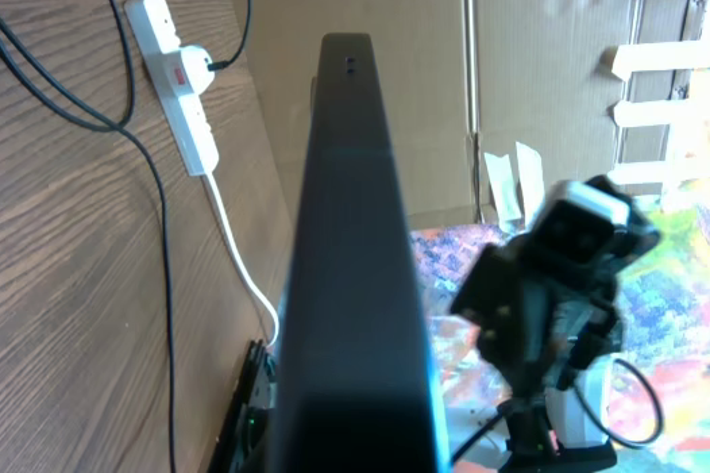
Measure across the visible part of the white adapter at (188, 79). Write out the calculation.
Physical size ≈ 6.2 cm
Edge pixels: (157, 91), (208, 72)
Size in pixels = √((208 − 157)² + (91 − 72)²) = 54 px
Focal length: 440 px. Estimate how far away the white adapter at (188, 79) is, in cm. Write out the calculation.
Distance from the camera = focal length × physical size ÷ size in pixels = 440 × 6.2 ÷ 54 = 50.5 cm
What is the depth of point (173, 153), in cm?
52.8
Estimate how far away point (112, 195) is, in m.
0.406
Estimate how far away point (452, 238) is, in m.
1.082
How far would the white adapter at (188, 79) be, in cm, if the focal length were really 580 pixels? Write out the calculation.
Distance from the camera = focal length × physical size ÷ size in pixels = 580 × 6.2 ÷ 54 = 66.6 cm
